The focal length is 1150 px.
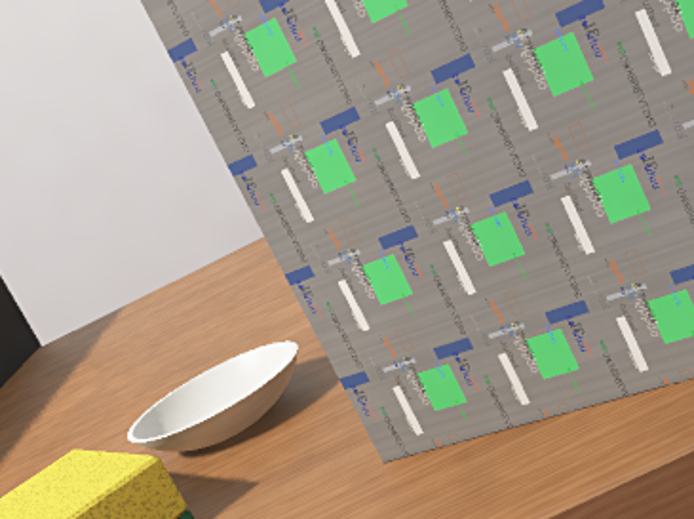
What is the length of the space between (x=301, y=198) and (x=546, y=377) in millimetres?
120

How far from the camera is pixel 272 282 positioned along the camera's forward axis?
1.042 meters

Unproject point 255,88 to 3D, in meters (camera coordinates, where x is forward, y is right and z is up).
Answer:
(0.450, -0.035, 0.067)

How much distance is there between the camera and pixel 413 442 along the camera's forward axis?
19.04 inches

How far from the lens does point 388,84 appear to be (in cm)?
42.8

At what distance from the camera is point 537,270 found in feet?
1.418

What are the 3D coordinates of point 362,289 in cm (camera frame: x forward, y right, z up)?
(46.6, 0.6, -1.2)

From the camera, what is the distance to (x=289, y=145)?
0.454 m

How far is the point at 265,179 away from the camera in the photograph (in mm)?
464

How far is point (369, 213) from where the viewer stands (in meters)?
0.451

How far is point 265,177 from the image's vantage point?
18.26 inches

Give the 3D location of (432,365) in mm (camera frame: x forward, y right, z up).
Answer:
(466, 35, -43)

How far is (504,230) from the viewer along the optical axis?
1.415 feet
